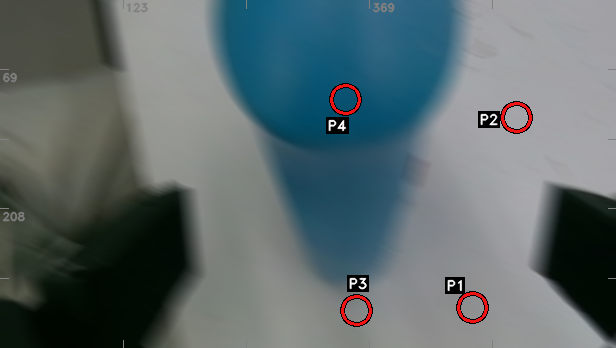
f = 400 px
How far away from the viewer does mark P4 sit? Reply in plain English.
The camera is 7.2 cm from mark P4.
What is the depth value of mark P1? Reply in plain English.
It's roughly 20.2 cm from the lens.
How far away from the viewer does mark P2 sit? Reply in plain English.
24.6 cm from the camera.
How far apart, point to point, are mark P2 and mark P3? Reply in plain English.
Estimated: 15.8 cm.
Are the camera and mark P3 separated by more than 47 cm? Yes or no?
no
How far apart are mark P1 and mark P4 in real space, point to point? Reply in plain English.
17.4 cm
